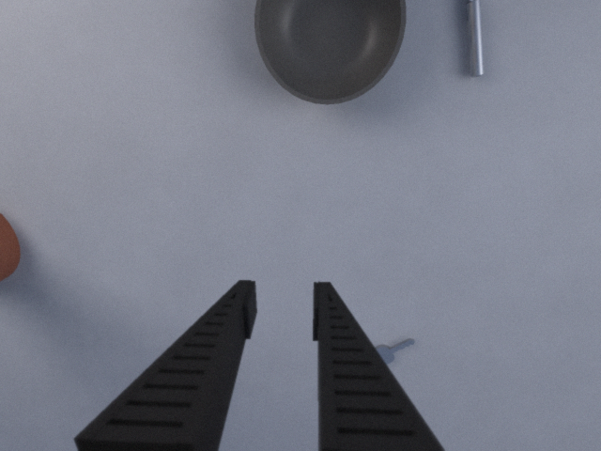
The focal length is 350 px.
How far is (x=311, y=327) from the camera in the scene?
0.32 meters

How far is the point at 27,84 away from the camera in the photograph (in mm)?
258

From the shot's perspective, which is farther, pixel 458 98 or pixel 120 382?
pixel 120 382

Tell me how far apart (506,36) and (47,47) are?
31.7cm

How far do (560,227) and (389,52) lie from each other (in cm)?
19.5

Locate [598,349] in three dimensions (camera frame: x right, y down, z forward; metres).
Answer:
(0.270, 0.112, 0.313)

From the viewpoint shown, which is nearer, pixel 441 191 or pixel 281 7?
pixel 281 7

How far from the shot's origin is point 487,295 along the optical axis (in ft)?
0.98

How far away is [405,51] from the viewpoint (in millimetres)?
234

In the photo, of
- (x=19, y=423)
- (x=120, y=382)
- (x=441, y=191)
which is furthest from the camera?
(x=19, y=423)

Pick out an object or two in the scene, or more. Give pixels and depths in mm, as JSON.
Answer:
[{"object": "key", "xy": [390, 351], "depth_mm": 324}, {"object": "bowl", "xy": [329, 45], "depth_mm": 232}]

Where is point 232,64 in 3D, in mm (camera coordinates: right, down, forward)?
(-48, -114, 244)

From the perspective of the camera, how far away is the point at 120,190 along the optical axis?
0.28 metres

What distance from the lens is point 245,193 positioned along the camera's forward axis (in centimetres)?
27.9

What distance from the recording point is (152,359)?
351mm

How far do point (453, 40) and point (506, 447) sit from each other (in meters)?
0.40

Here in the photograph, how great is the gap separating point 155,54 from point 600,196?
13.59 inches

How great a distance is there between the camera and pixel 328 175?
0.27 meters
